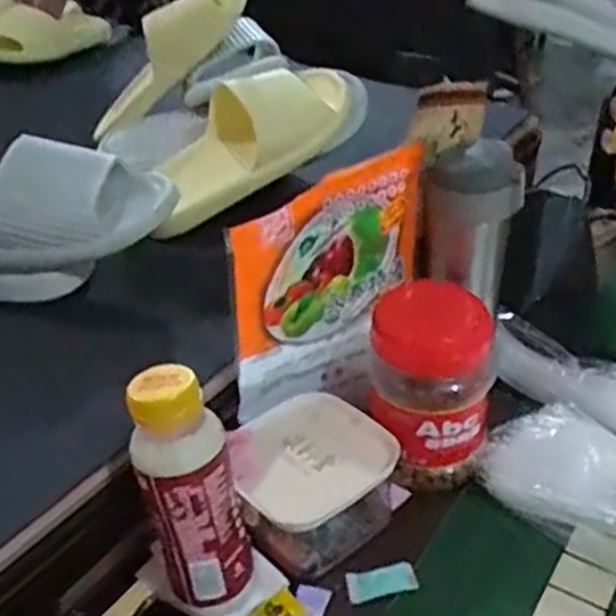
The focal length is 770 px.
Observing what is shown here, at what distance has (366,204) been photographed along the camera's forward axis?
55.4 centimetres

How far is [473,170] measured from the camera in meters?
0.568

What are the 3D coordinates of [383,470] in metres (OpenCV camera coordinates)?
(0.051, 0.110, 0.523)

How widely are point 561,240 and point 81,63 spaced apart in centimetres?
97.1

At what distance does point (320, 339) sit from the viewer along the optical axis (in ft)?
1.897

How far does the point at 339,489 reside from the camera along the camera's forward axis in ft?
1.670

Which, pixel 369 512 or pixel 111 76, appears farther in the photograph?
pixel 111 76

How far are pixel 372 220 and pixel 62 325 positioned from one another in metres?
0.319

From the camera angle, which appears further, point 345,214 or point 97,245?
point 97,245

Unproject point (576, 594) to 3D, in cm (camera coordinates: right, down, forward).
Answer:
(17.7, 18.9, 50.7)

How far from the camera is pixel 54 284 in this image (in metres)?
0.647

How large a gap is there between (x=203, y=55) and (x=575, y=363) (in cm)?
49.6

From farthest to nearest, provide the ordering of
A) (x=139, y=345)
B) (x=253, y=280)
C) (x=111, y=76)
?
1. (x=111, y=76)
2. (x=139, y=345)
3. (x=253, y=280)

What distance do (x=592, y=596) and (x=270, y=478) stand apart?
0.225 m

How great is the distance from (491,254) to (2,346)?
1.442ft

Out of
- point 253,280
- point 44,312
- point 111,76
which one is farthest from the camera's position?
point 111,76

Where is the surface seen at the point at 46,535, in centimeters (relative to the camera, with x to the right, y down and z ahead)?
(-15.3, 13.3, 45.7)

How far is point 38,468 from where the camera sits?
90.8 centimetres

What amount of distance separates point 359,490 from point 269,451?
0.251 ft

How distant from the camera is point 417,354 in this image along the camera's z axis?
0.538 meters

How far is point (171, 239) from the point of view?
2.248ft

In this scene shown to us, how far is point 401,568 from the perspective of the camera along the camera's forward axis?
0.529 m

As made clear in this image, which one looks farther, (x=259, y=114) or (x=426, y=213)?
(x=259, y=114)
